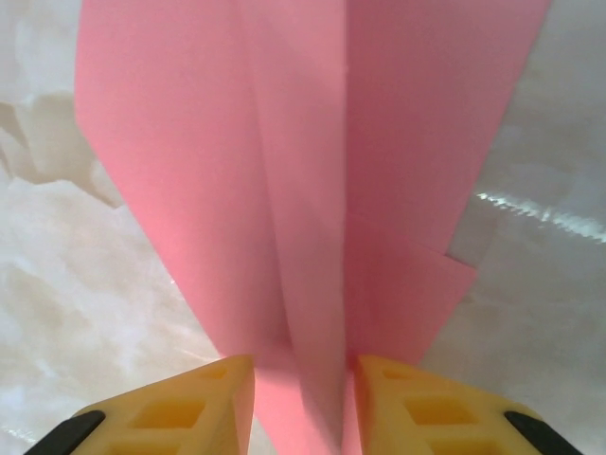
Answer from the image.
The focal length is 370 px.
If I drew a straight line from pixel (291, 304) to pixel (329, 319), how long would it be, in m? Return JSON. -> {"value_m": 0.010}
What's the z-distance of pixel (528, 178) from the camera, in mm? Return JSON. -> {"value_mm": 77}
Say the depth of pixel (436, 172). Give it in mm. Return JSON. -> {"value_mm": 79}
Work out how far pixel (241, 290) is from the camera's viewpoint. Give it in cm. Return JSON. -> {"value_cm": 9.6}
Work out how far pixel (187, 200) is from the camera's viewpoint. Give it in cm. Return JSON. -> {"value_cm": 9.4}
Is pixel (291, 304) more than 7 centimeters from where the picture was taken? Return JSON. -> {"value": true}
